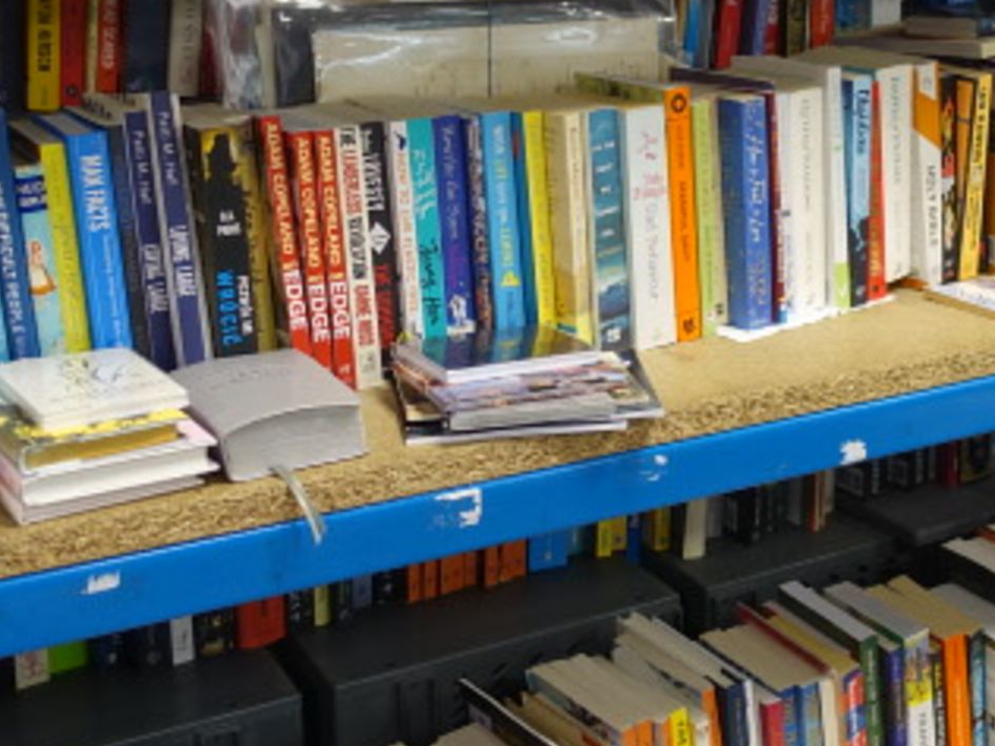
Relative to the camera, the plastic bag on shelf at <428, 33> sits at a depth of one hundred seventy-seven centimetres.
